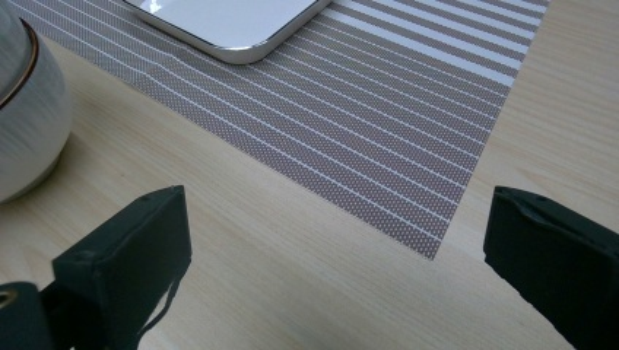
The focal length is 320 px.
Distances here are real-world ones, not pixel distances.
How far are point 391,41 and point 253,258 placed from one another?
0.661 feet

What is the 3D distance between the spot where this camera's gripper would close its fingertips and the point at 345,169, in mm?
78

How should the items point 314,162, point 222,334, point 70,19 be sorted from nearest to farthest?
1. point 222,334
2. point 314,162
3. point 70,19

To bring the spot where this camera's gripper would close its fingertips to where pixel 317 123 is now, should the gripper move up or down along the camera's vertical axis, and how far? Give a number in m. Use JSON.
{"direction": "up", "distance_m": 0.040}

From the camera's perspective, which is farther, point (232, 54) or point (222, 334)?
point (232, 54)

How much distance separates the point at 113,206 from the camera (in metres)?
0.175

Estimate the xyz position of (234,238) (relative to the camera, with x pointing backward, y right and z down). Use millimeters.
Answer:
(-166, -39, 33)

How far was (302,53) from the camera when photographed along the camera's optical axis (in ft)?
0.807

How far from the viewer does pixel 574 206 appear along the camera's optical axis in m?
0.178

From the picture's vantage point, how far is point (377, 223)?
171mm

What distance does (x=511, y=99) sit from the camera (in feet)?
0.728

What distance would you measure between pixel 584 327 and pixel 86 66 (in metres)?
0.304

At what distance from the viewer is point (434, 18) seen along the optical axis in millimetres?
274

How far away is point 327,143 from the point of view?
7.84 inches

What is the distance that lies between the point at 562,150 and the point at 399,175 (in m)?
0.109

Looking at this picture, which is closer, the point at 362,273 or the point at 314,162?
the point at 362,273

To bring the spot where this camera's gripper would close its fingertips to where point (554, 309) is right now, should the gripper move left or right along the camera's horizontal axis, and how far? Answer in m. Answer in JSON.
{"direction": "right", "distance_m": 0.045}

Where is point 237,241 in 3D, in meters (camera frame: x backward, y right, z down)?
(-0.165, -0.037, 0.035)

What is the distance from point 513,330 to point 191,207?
170mm

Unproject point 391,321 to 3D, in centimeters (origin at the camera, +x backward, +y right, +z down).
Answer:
(-14.5, 3.8, 6.8)

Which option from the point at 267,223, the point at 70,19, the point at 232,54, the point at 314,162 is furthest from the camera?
the point at 70,19

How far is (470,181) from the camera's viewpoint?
0.609 ft

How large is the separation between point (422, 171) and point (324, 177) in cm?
5.9

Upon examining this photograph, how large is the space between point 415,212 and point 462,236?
27 millimetres

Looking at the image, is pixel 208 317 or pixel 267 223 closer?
pixel 208 317

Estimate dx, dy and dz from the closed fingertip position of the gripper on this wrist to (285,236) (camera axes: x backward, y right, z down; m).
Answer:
(-0.054, -0.021, 0.026)

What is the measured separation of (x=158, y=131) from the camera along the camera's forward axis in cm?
20.4
